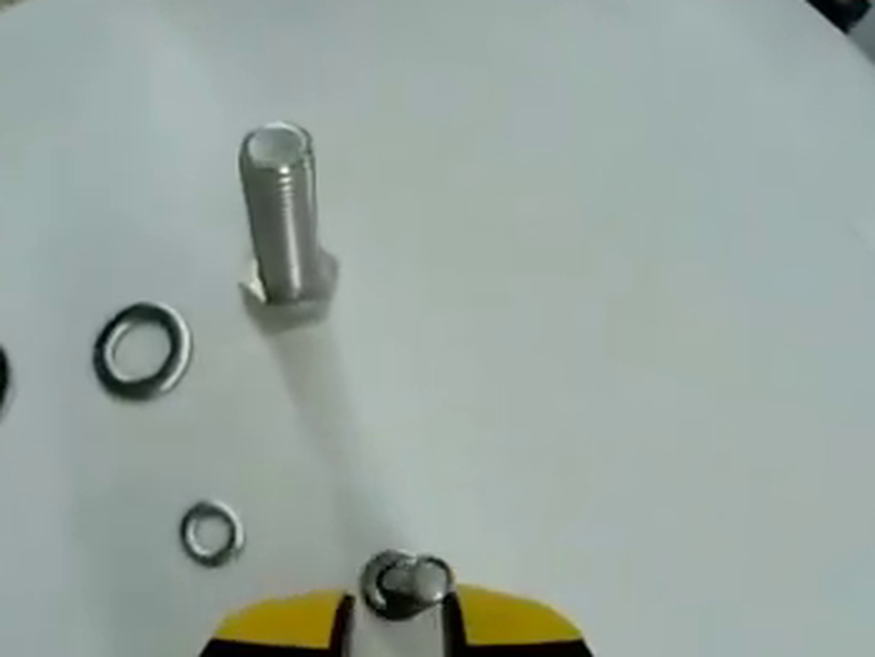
the large upright bolt measured width (meters): 0.019
the large upright bolt range from camera (meters): 0.138
